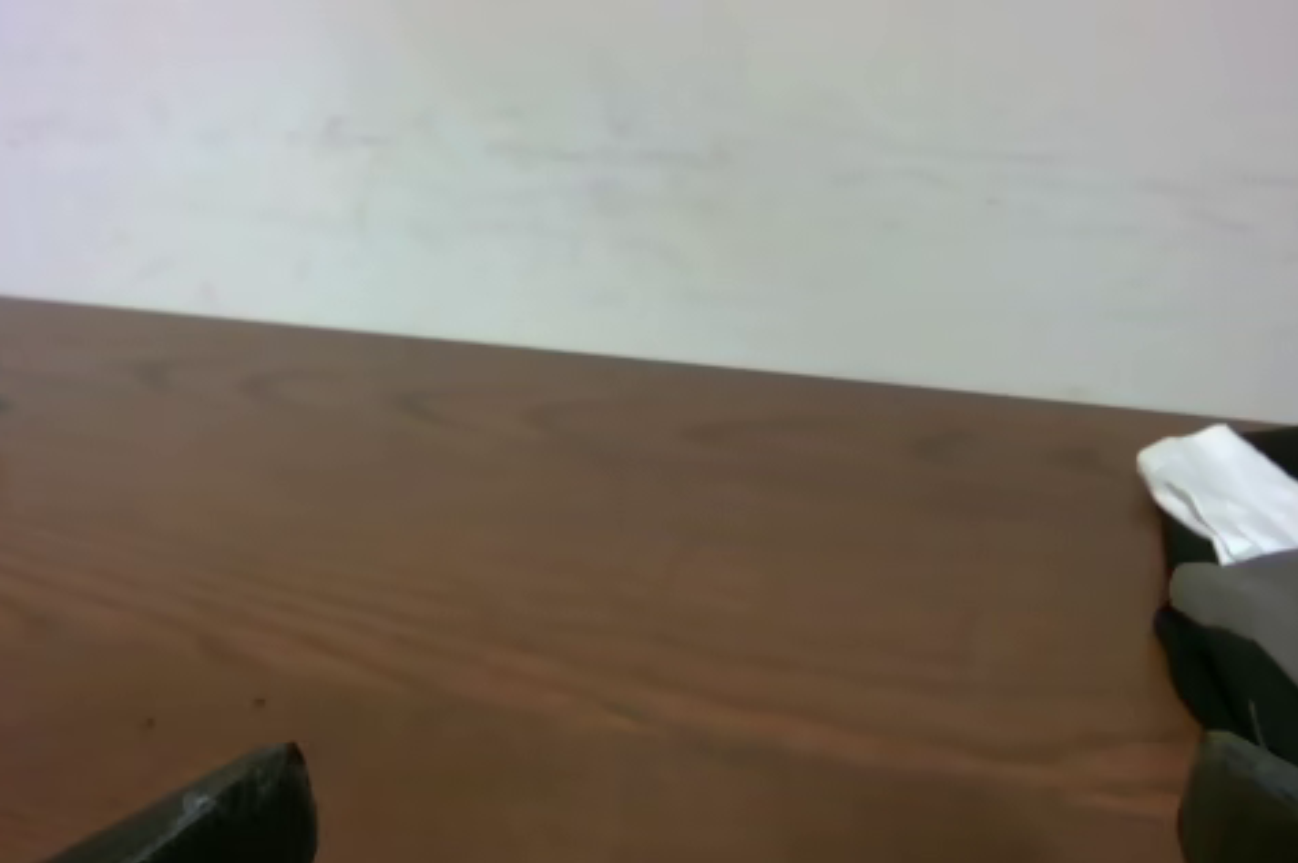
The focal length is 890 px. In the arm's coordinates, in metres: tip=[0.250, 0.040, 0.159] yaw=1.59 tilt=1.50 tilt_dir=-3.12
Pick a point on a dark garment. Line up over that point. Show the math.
Dark garment: pixel (1241, 697)
Where the gripper would land: below the image
Gap right in the image ≈ 0.179 m
Gap up in the image ≈ 0.175 m
Image right, in the arm's axes = (cos(yaw), sin(yaw)) = (cos(1.59), sin(1.59)) = (-0.019, 1.000)
Image up, in the arm's axes = (-sin(yaw), cos(yaw)) = (-1.000, -0.019)
Move = gap right * image right + gap up * image up = 0.179 * (-0.019, 1.000) + 0.175 * (-1.000, -0.019) = (-0.178, 0.176) m
Goal = tip + move = (0.250, 0.040) + (-0.178, 0.176) = (0.072, 0.216) m
Length of the move = sqrt((-0.178)^2 + 0.176^2) = 0.250 m
Lined up to begin with (within 0.02 m)? 0.250 >= 0.02, so no
